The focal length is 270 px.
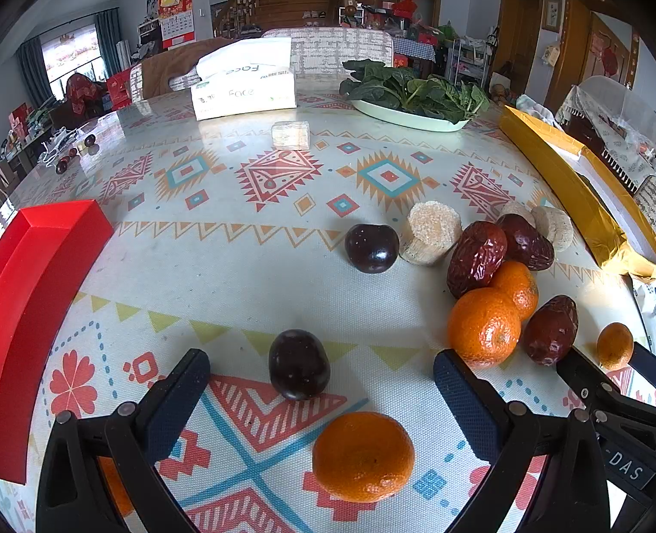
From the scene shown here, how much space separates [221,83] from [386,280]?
1.046 ft

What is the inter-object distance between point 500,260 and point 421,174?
4.83 inches

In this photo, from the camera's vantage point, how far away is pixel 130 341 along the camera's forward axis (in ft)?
0.372

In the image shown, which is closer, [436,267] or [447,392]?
[447,392]

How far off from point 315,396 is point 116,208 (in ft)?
0.788

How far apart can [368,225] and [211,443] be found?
13.0 cm

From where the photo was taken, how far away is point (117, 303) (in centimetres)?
12.7

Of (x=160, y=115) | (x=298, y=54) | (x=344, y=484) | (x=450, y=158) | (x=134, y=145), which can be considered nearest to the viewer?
(x=344, y=484)

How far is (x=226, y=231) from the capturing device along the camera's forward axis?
164 millimetres

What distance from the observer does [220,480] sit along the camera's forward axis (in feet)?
0.253

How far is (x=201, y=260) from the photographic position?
5.85 inches

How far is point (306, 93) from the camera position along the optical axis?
0.361m

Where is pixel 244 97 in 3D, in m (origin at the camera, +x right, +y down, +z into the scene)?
(-0.106, -0.219, 0.280)

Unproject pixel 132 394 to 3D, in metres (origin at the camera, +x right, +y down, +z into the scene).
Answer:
(-0.099, 0.065, 0.095)

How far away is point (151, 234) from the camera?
16.3 cm

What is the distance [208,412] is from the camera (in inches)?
3.80

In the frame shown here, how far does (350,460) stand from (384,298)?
85 mm

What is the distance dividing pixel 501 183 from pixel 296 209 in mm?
206

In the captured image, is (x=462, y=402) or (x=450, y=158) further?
(x=450, y=158)

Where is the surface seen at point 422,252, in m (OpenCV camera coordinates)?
(0.052, -0.008, 0.139)

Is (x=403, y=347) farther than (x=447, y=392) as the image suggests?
Yes

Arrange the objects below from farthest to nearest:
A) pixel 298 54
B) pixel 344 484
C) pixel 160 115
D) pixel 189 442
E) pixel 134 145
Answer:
1. pixel 298 54
2. pixel 160 115
3. pixel 134 145
4. pixel 189 442
5. pixel 344 484

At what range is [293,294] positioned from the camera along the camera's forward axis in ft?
0.447
